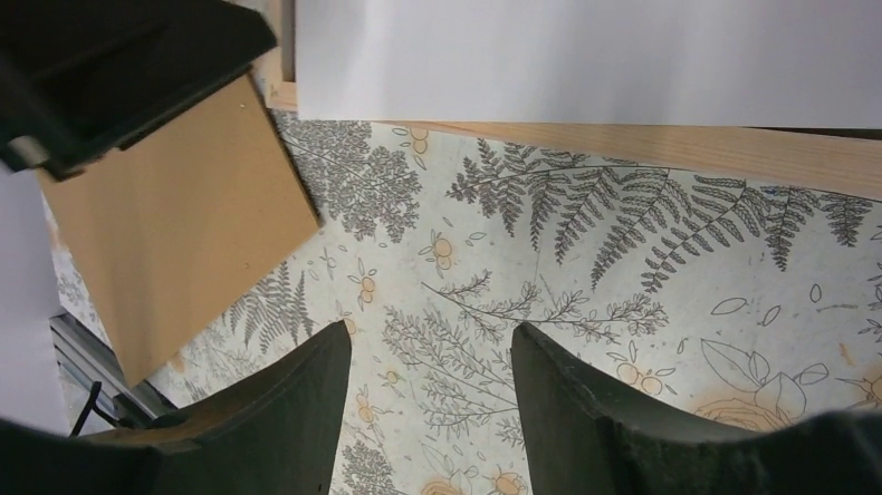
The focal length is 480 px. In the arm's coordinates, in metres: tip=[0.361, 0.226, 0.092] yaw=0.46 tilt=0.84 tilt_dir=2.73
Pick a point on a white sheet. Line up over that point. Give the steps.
White sheet: at (662, 61)
Going straight down, the gripper lands at: (546, 270)
Gap right in the picture ≈ 0.040 m
Gap up in the picture ≈ 0.084 m
Picture right, in the arm's axes = (cos(yaw), sin(yaw)) = (cos(0.46), sin(0.46)) = (0.896, 0.444)
Picture up, in the arm's axes = (-sin(yaw), cos(yaw)) = (-0.444, 0.896)
Move = gap right × picture right + gap up × picture up = 0.040 × (0.896, 0.444) + 0.084 × (-0.444, 0.896) = (-0.001, 0.093) m
Target = tip + move = (0.361, 0.226) + (-0.001, 0.093) = (0.360, 0.319) m
Distance to move = √((-0.001)² + 0.093²) = 0.093 m
Lined up before the move (within 0.02 m)? 0.093 ≥ 0.02, so no
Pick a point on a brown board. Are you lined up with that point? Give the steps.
Brown board: at (185, 214)
Going straight down, the gripper lands at: (546, 270)
Gap right in the picture ≈ -0.300 m
Gap up in the picture ≈ 0.003 m
Picture right, in the arm's axes = (cos(yaw), sin(yaw)) = (cos(0.46), sin(0.46)) = (0.896, 0.444)
Picture up, in the arm's axes = (-sin(yaw), cos(yaw)) = (-0.444, 0.896)
Move = gap right × picture right + gap up × picture up = -0.300 × (0.896, 0.444) + 0.003 × (-0.444, 0.896) = (-0.270, -0.131) m
Target = tip + move = (0.361, 0.226) + (-0.270, -0.131) = (0.091, 0.095) m
Distance to move = √((-0.270)² + (-0.131)²) = 0.300 m
Lined up (within 0.02 m)? 0.300 ≥ 0.02, so no
